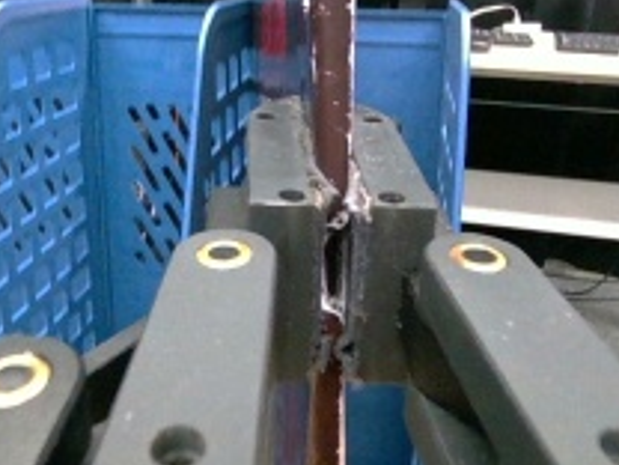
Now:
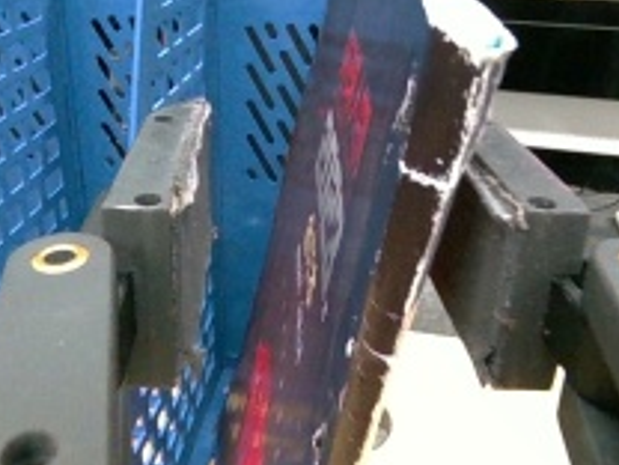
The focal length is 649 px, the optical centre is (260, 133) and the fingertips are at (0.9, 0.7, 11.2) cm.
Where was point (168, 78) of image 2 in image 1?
[218, 172]
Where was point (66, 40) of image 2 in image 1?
[101, 130]
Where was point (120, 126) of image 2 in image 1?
[153, 221]
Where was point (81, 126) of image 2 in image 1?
[112, 222]
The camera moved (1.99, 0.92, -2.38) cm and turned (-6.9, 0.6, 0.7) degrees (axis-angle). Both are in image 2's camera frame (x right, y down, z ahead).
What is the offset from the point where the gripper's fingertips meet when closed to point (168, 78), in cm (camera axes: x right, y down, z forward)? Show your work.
In image 1: (218, 172)
Lens distortion: small
With the camera's turn undone = (218, 172) rotated by (6.9, -0.6, -0.7) degrees = (211, 94)
Shift in x = 211 - 168 = 43 px
Pixels from centre = 211 - 260 = -49 px
Depth = (focal length * move right - pixels from centre * move ahead) / shift = (649 * 1.99 - (-49) * (-2.38)) / 43 = (1291.51 - 116.62) / 43 = 1174.89 / 43 = 27.3 cm
Right of the camera = (x - centre x) * depth / focal length = (168 - 260) * 27.3 / 649 = -3.9 cm
Down from the camera = (y - centre y) * depth / focal length = (78 - 133) * 27.3 / 649 = -2.3 cm
From the fingertips = (right, down, depth) - fingertips = (-3.9, -2.3, 27.3) - (0.9, 0.7, 11.2) = (-4.8, -3.0, 16.1) cm
Between the fingers? no
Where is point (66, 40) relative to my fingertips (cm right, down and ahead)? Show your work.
In image 1: (101, 130)
Lens distortion: small
With the camera's turn undone = (101, 130) rotated by (6.9, -0.6, -0.7) degrees = (92, 53)
Shift in x = 92 - 66 = 26 px
Pixels from centre = 92 - 260 = -168 px
Depth = (focal length * move right - pixels from centre * move ahead) / shift = (649 * 1.99 - (-168) * (-2.38)) / 26 = (1291.51 - 399.84) / 26 = 891.67 / 26 = 34.3 cm
Right of the camera = (x - centre x) * depth / focal length = (66 - 260) * 34.3 / 649 = -10.3 cm
Down from the camera = (y - centre y) * depth / focal length = (40 - 133) * 34.3 / 649 = -4.9 cm
From the fingertips = (right, down, depth) - fingertips = (-10.3, -4.9, 34.3) - (0.9, 0.7, 11.2) = (-11.2, -5.6, 23.1) cm
Between the fingers? no
